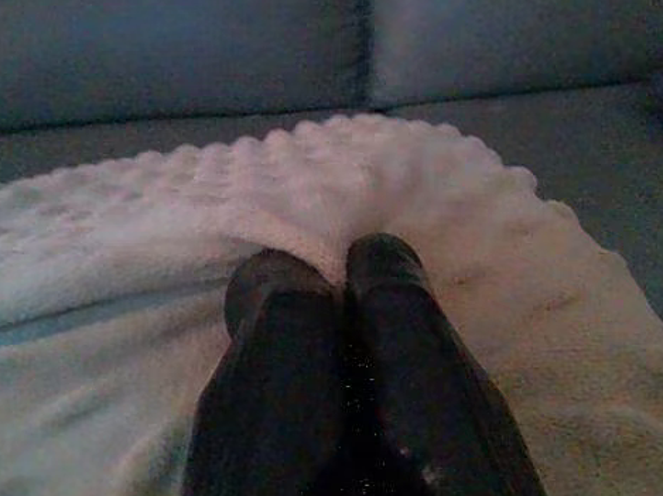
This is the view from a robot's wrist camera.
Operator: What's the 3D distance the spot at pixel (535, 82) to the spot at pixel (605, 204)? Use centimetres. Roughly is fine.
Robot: Approx. 18 centimetres.
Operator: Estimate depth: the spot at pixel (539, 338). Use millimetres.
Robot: Approx. 104 millimetres.
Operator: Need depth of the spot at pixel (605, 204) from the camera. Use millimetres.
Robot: Approx. 429 millimetres.
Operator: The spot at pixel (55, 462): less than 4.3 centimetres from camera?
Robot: No.
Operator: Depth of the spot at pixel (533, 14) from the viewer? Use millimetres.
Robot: Approx. 533 millimetres.
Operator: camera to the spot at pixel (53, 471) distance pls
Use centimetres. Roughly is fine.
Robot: Approx. 8 centimetres.
